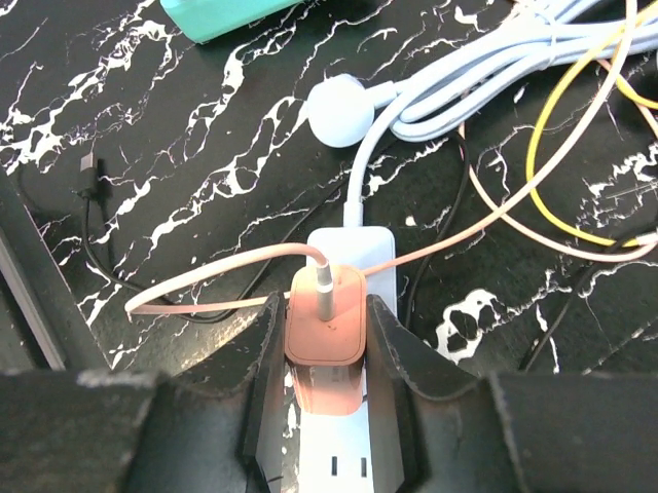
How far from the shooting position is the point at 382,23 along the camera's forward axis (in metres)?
0.254

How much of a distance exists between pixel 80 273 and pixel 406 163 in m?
0.221

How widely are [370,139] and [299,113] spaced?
0.063 metres

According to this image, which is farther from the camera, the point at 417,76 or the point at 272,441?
the point at 417,76

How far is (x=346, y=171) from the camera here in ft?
0.785

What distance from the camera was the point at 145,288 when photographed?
9.88 inches

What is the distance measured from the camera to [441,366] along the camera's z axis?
0.081 m

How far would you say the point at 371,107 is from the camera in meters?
0.216

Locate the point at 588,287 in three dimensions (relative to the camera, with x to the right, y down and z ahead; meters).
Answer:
(0.128, 0.018, 0.200)

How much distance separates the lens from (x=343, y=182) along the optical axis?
0.238m

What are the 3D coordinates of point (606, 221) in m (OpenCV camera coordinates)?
(0.140, -0.015, 0.205)

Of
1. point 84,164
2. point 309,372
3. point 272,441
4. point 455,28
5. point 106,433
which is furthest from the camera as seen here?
point 84,164

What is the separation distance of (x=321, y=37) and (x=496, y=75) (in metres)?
0.117

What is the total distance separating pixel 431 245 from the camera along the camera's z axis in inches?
8.65

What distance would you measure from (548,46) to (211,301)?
0.231 metres

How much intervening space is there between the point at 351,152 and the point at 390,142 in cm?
2.4

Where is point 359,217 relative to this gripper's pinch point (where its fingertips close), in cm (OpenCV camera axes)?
(1.6, -3.7, 6.3)

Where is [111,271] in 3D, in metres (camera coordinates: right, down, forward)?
(-0.144, 0.013, 0.259)

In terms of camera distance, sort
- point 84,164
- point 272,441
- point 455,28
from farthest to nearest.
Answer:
point 84,164, point 455,28, point 272,441

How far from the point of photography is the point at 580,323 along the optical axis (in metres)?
0.198

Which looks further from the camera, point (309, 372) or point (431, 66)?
point (431, 66)

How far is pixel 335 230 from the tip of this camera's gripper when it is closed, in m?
0.061

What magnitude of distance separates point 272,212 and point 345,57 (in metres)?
0.110

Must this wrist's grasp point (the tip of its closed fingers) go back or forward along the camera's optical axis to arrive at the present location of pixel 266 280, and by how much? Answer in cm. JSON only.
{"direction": "forward", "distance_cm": 8.7}

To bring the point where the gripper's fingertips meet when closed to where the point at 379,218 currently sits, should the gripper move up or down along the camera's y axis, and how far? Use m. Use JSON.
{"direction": "up", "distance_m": 0.038}

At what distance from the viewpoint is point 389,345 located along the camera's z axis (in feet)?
0.310

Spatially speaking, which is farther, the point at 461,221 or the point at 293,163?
the point at 293,163
